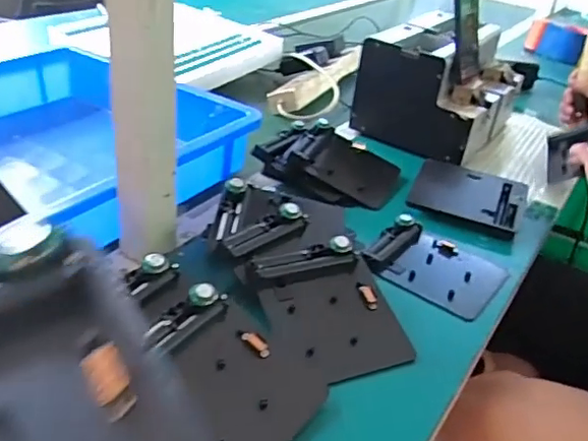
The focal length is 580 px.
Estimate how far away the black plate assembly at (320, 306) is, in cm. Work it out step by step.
Edges: (293, 251), (364, 374)
Real size ≈ 12.4 cm
Size in the image = √((364 − 293)² + (374 − 251)²) = 142 px
Depth = focal length × real size / size in the image = 580 × 12.4 / 142 = 50.6 cm
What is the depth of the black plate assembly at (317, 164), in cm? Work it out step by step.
Edges: (256, 145), (385, 204)
Real size ≈ 18.1 cm
Size in the image = √((385 − 256)² + (204 − 145)²) = 142 px
Depth = focal length × real size / size in the image = 580 × 18.1 / 142 = 73.9 cm
